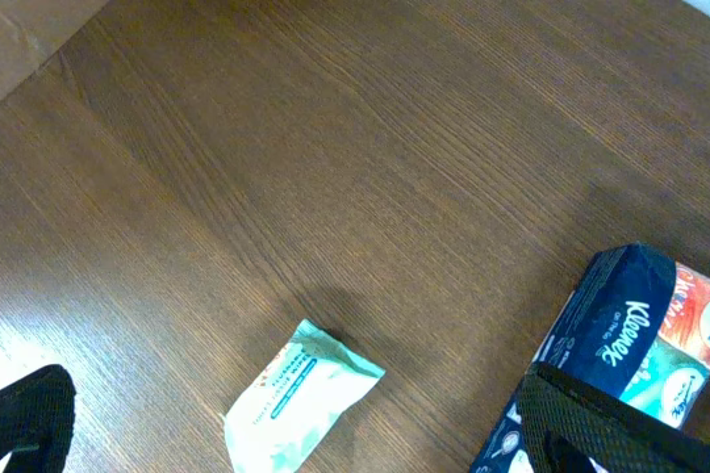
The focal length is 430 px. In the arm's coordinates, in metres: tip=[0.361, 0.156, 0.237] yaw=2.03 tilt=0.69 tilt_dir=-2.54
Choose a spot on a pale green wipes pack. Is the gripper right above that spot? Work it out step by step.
Pale green wipes pack: pixel (318, 376)
Spot straight below the gripper: (343, 353)
Gap right in the picture ≈ -0.016 m
Gap up in the picture ≈ -0.015 m
Picture right, in the arm's axes = (cos(yaw), sin(yaw)) = (cos(2.03), sin(2.03)) = (-0.443, 0.896)
Picture up, in the arm's axes = (-sin(yaw), cos(yaw)) = (-0.896, -0.443)
Move = gap right * picture right + gap up * picture up = -0.016 * (-0.443, 0.896) + (-0.015) * (-0.896, -0.443) = (0.021, -0.008) m
Goal = tip + move = (0.361, 0.156) + (0.021, -0.008) = (0.382, 0.148) m
Length of the move = sqrt(0.021^2 + (-0.008)^2) = 0.022 m
Lined up (within 0.02 m)? 0.022 >= 0.02, so no
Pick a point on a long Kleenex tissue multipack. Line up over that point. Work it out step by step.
Long Kleenex tissue multipack: pixel (637, 339)
Spot straight below the gripper: (343, 353)
Gap right in the picture ≈ 0.181 m
Gap up in the picture ≈ 0.011 m
Picture right, in the arm's axes = (cos(yaw), sin(yaw)) = (cos(2.03), sin(2.03)) = (-0.443, 0.896)
Picture up, in the arm's axes = (-sin(yaw), cos(yaw)) = (-0.896, -0.443)
Move = gap right * picture right + gap up * picture up = 0.181 * (-0.443, 0.896) + 0.011 * (-0.896, -0.443) = (-0.090, 0.157) m
Goal = tip + move = (0.361, 0.156) + (-0.090, 0.157) = (0.271, 0.313) m
Length of the move = sqrt((-0.090)^2 + 0.157^2) = 0.181 m
Already lined up (within 0.02 m)? 0.181 >= 0.02, so no
